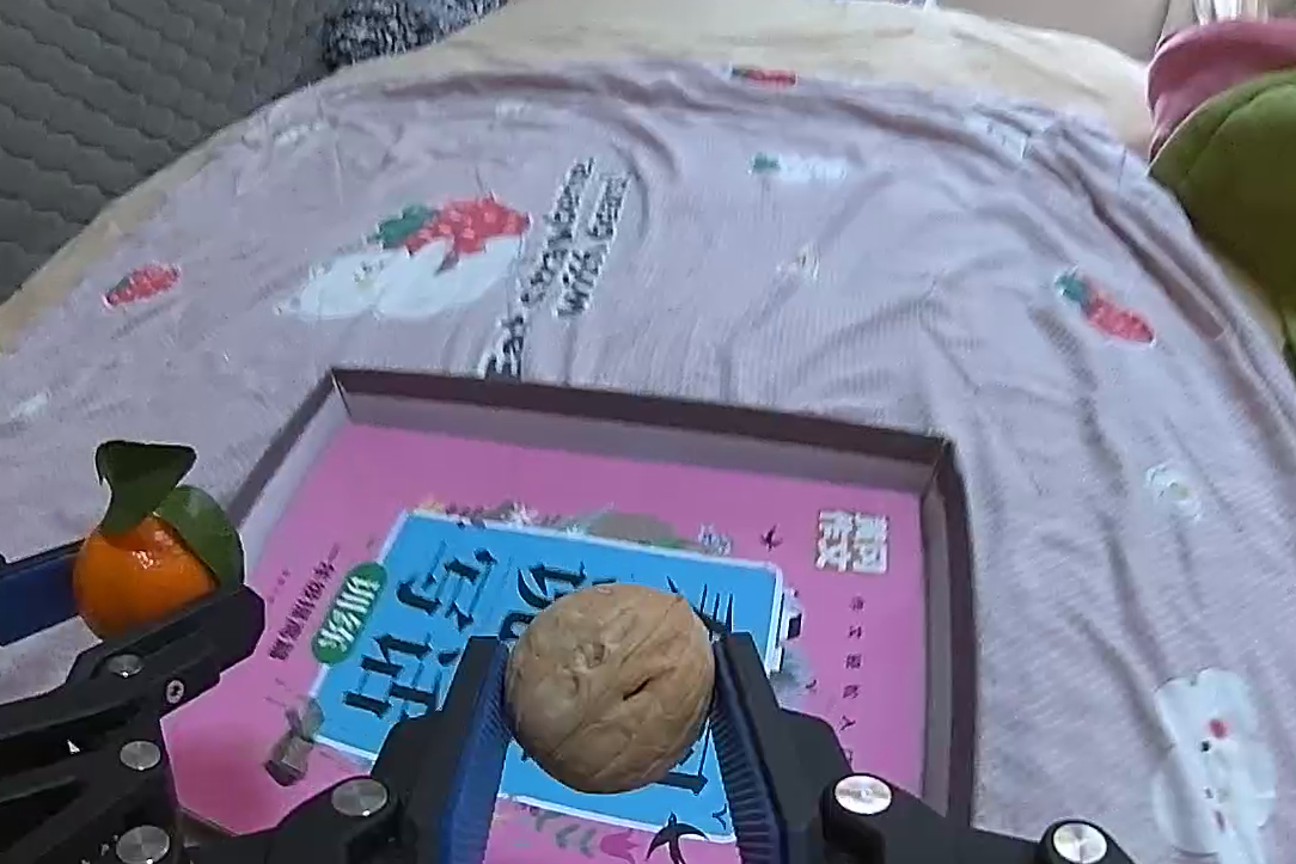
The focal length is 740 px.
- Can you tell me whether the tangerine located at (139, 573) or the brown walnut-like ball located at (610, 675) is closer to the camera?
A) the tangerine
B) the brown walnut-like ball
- B)
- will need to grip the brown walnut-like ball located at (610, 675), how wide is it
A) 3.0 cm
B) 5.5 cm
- A)
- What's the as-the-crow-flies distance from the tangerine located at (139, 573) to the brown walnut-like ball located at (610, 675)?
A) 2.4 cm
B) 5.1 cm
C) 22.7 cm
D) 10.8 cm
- D)
